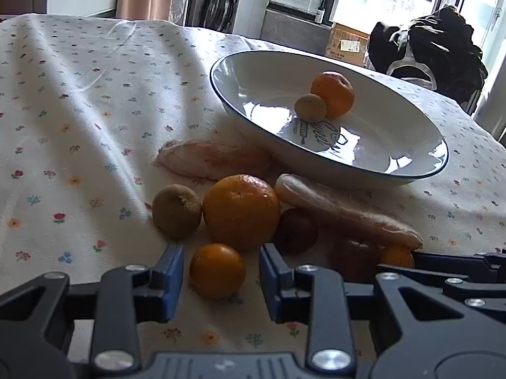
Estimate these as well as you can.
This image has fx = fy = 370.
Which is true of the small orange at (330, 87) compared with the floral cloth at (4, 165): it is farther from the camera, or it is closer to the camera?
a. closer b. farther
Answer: b.
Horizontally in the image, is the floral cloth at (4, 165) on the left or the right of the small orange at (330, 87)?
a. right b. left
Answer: b.
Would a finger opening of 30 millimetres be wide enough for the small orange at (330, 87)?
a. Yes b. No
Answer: b.
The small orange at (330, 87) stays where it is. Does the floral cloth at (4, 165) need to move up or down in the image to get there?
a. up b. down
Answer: a.
